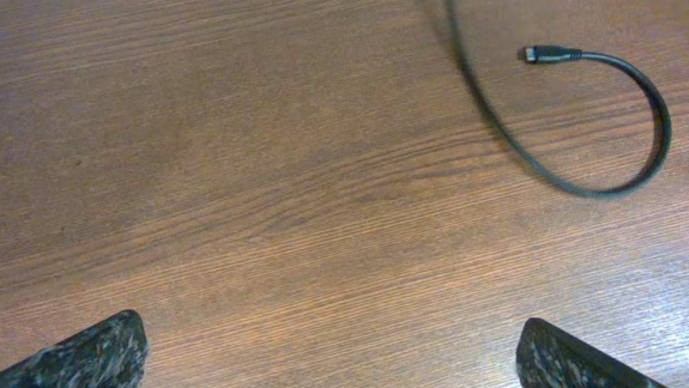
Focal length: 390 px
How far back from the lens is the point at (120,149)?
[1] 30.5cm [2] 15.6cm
[1] 30.5cm
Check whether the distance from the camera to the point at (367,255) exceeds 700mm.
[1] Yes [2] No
[2] No
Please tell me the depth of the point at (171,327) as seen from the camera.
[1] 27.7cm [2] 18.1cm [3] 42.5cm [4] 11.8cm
[1] 27.7cm
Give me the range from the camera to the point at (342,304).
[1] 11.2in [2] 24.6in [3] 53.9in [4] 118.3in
[1] 11.2in
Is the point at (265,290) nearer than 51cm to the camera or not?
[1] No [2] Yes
[2] Yes
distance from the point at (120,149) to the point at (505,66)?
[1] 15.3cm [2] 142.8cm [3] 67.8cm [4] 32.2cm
[4] 32.2cm
